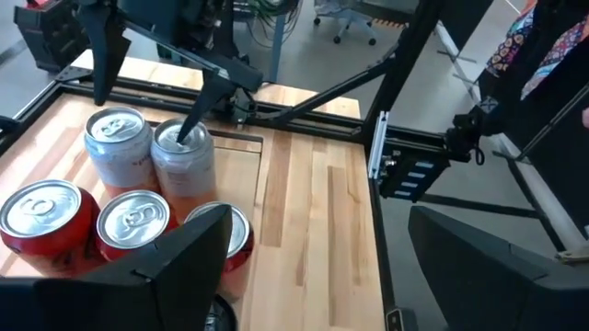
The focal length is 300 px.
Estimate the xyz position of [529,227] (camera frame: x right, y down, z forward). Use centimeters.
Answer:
(144.6, 37.0, 182.7)

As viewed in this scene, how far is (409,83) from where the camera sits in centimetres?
268.7

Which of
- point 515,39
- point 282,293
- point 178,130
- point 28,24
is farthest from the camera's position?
point 515,39

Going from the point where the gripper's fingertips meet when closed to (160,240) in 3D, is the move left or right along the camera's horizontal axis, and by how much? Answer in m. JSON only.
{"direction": "left", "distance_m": 0.045}

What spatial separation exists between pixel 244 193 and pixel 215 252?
1.106 ft

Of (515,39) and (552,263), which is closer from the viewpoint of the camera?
(552,263)

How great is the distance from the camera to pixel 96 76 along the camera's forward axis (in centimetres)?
27.3

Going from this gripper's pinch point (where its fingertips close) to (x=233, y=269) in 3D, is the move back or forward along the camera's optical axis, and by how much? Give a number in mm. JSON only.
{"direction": "forward", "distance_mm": 138}

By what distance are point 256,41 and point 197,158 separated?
2.448 meters

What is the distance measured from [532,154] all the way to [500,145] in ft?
0.734

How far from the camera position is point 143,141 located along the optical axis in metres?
0.311

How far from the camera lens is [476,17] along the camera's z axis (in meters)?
2.988

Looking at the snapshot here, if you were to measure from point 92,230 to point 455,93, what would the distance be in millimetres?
3064

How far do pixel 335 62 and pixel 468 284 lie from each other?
9.183 ft

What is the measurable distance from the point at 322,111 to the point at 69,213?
2.090ft

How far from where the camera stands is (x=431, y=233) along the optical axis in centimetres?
9.1

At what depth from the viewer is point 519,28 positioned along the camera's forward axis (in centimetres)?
208.8

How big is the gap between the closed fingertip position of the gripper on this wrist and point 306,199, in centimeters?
51.0

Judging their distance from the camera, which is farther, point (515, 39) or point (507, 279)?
point (515, 39)

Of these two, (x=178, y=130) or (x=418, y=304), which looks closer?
(x=178, y=130)

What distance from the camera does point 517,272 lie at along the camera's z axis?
0.199ft

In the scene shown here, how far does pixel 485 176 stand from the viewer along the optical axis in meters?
2.067

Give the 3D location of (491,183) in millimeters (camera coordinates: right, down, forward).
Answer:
(1343, 106, 2030)

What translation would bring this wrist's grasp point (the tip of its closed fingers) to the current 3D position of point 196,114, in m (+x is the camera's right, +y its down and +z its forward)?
(-0.108, -0.071, 0.181)

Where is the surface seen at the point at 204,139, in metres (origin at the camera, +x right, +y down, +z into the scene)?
(-0.098, -0.031, 0.319)

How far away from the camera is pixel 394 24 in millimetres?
3360

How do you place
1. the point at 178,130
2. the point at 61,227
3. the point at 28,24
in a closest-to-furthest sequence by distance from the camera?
the point at 61,227 → the point at 178,130 → the point at 28,24
